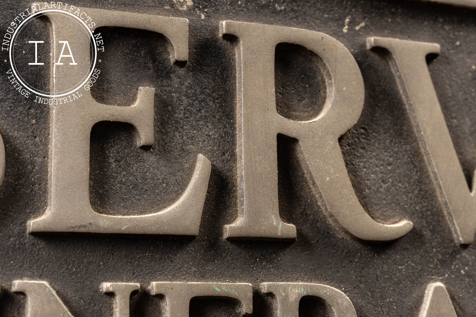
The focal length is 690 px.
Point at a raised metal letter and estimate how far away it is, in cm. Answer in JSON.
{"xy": [78, 144], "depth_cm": 15.5}
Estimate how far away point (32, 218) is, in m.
0.153
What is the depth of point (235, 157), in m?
0.167
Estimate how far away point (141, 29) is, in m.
0.165
